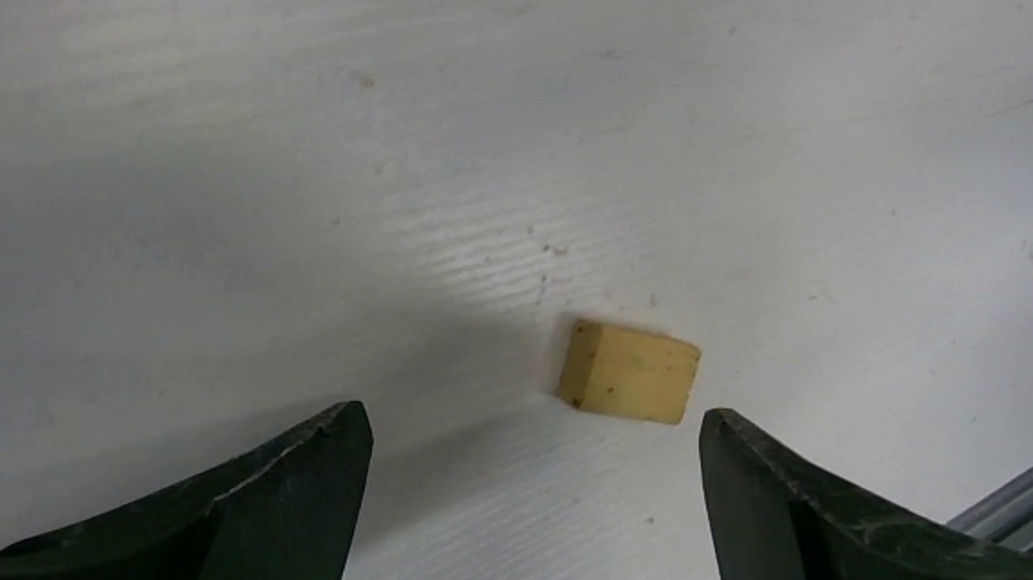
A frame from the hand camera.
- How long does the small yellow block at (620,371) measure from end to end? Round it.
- 3 cm or so.
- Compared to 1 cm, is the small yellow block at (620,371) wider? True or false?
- true
